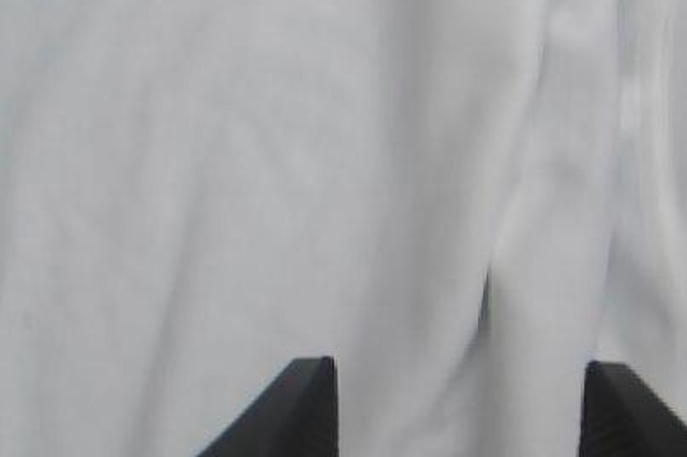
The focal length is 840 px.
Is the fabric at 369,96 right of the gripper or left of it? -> Left.
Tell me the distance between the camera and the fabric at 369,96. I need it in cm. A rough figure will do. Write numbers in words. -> Twenty-six centimetres.
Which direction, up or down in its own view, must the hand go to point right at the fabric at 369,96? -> Up.
